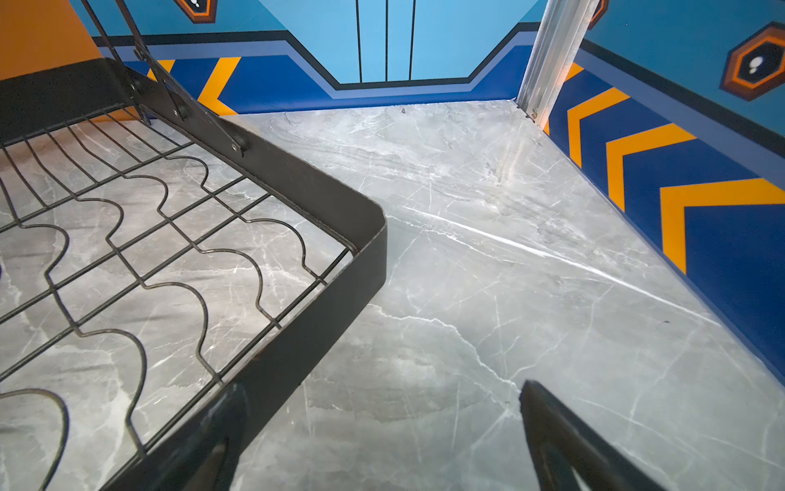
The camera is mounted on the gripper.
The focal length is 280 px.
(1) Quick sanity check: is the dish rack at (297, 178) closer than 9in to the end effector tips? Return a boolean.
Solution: True
